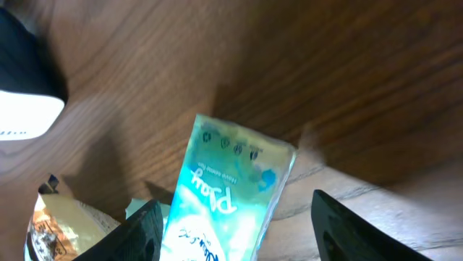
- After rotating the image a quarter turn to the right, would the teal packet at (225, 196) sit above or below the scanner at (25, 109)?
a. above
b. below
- b
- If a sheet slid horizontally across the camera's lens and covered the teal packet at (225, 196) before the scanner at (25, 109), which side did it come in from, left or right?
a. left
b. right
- b
